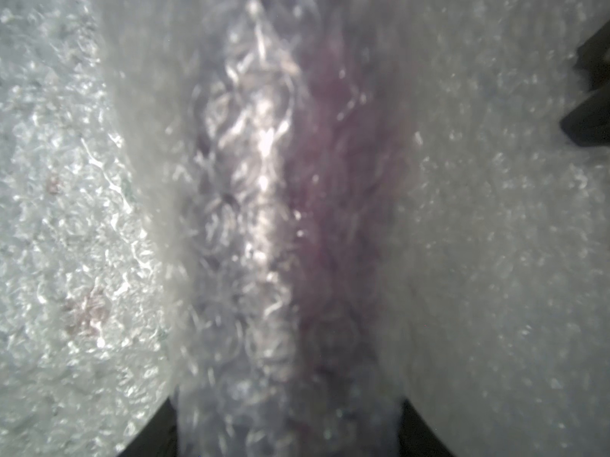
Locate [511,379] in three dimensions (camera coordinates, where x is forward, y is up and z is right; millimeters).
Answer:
(124, -64, 93)

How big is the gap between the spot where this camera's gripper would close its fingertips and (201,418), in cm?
4.9

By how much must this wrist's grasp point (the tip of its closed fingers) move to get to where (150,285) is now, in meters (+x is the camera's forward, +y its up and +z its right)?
(0.005, 0.028, -0.057)

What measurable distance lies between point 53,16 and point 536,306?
0.753 ft

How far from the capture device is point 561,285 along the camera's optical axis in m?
0.12

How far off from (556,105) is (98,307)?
8.23 inches

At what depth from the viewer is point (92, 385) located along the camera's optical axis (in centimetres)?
10.0

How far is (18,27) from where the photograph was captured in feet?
0.29

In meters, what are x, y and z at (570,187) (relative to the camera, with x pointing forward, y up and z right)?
(0.122, 0.017, 0.118)

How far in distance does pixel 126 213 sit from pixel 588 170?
20.0 cm

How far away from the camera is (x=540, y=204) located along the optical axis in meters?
0.12

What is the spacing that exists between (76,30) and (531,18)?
187mm

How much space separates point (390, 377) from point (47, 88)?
0.578 feet

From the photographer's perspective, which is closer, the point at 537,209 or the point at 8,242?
the point at 8,242

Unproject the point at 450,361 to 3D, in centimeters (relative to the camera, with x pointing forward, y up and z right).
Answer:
(11.9, -5.5, 6.4)

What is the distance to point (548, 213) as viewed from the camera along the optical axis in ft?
0.40

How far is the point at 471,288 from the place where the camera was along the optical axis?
118 mm

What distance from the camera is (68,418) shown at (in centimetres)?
9.9

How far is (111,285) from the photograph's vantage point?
0.10 meters

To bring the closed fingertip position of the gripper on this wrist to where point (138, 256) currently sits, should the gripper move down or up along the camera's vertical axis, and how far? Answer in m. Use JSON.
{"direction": "up", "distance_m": 0.039}

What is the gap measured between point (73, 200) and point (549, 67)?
0.21 metres

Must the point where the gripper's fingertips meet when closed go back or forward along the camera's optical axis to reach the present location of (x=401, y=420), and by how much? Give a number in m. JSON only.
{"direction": "back", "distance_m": 0.030}

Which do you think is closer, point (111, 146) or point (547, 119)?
point (111, 146)

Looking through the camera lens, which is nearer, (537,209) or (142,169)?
(142,169)

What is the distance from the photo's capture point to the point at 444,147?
111 mm
